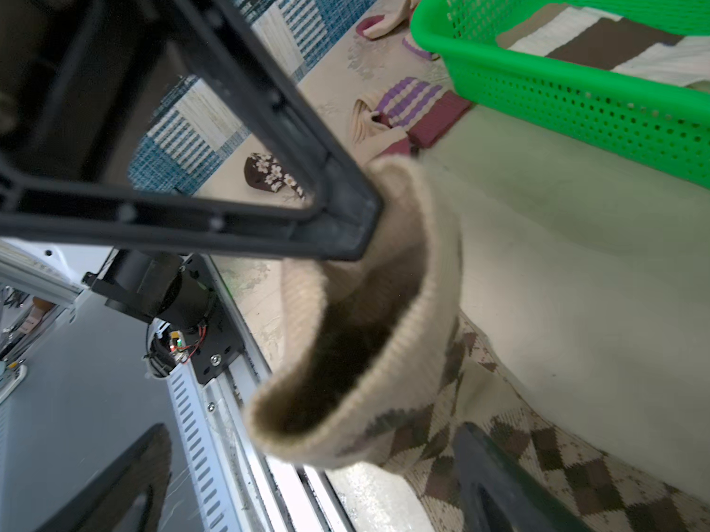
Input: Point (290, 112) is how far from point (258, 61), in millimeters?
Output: roughly 11 mm
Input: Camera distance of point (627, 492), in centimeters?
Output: roughly 22.0 cm
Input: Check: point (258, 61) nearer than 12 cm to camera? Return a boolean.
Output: true
